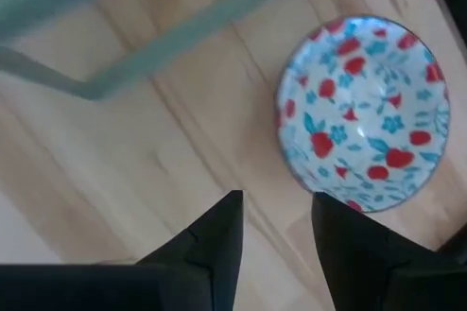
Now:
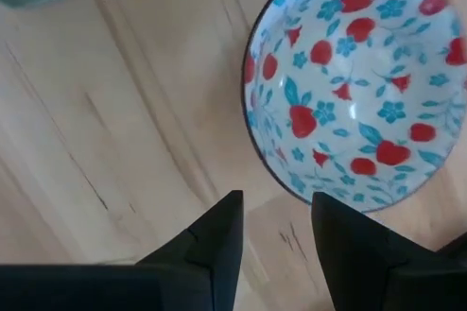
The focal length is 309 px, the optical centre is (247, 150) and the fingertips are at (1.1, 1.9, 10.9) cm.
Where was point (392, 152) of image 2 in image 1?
[399, 157]
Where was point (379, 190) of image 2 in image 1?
[394, 189]
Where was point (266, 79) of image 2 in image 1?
[289, 119]
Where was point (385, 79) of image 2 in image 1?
[382, 100]
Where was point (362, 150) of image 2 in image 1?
[374, 159]
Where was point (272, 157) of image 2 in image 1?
[306, 178]
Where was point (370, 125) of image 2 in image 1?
[376, 137]
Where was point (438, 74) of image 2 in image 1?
[422, 90]
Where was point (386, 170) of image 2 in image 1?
[396, 172]
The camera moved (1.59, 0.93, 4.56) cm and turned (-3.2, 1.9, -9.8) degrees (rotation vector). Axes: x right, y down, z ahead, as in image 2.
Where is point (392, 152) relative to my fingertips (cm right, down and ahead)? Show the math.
Same point in image 1: (399, 157)
Lens distortion: small
Without the rotation = (399, 157) rotated by (3.2, -1.9, 9.8) degrees = (384, 164)
Shift in y = 164 - 152 = 12 px
Pixels from centre = 164 - 150 = 14 px
Depth = (focal length · move down - pixels from centre · move ahead) / shift = (309 · 0.93 - 14 · 4.56) / 12 = (287.37 - 63.84) / 12 = 223.53 / 12 = 18.6 cm
Right of the camera = (x - centre x) · depth / focal length = (392 - 247) · 18.6 / 309 = 8.7 cm
Down from the camera = (y - centre y) · depth / focal length = (152 - 150) · 18.6 / 309 = 0.1 cm
From the fingertips = (right, down, depth) - fingertips = (8.7, 0.1, 18.6) - (1.1, 1.9, 10.9) = (7.6, -1.8, 7.7) cm
Between the fingers? no
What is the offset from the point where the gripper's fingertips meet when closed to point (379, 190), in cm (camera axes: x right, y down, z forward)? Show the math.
Same point in image 1: (394, 189)
Lens distortion: small
Without the rotation = (394, 189) rotated by (3.2, -1.9, 9.8) degrees = (374, 194)
Shift in x = 374 - 379 = -5 px, too small to triangulate
Depth by eye ≈ 16.3 cm
Right of the camera = (x - centre x) · depth / focal length = (379 - 247) · 16.3 / 309 = 7.0 cm
Down from the camera = (y - centre y) · depth / focal length = (190 - 150) · 16.3 / 309 = 2.1 cm
From the fingertips = (right, down, depth) - fingertips = (7.0, 2.1, 16.3) - (1.1, 1.9, 10.9) = (5.9, 0.2, 5.4) cm
Between the fingers? no
